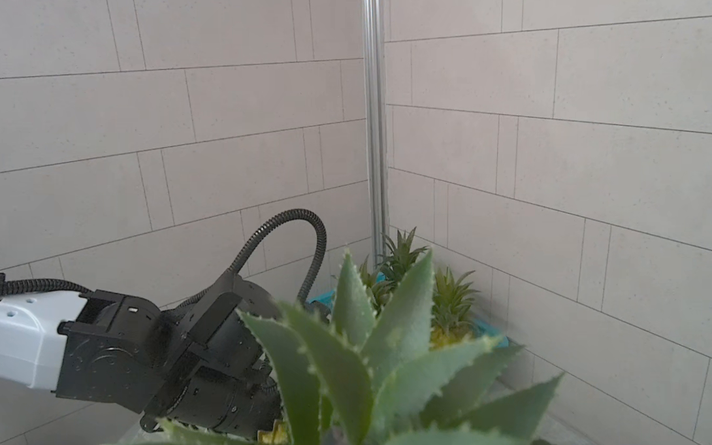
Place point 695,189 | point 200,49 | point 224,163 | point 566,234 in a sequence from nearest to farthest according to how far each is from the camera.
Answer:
point 695,189
point 566,234
point 200,49
point 224,163

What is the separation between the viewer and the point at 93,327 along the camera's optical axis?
0.36 m

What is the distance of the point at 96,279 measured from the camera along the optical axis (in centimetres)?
74.5

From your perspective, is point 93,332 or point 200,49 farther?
point 200,49

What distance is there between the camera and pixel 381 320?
10.2 cm

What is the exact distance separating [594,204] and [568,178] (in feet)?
0.16

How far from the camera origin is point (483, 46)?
0.68m

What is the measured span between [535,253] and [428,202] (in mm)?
236

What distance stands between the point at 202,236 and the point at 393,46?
0.49 metres

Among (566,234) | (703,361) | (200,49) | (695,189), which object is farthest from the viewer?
(200,49)

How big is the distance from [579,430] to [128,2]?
94.6 centimetres

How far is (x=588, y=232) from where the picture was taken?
2.038 feet

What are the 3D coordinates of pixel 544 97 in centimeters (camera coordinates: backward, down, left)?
(-61.9, -17.0, -27.4)

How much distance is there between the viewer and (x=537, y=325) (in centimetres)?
73.3

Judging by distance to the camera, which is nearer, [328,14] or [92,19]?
[92,19]

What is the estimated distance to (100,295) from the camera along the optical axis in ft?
1.34

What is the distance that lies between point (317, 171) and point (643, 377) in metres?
0.64

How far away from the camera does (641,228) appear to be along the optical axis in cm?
56.1

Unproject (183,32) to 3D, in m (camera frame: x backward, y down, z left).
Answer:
(-0.721, -0.293, 0.286)

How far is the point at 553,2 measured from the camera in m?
0.57

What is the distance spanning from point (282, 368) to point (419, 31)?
2.545 feet

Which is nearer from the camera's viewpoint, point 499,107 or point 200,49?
point 499,107

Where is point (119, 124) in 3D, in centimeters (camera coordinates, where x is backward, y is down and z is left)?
(-70.6, -14.7, 37.5)
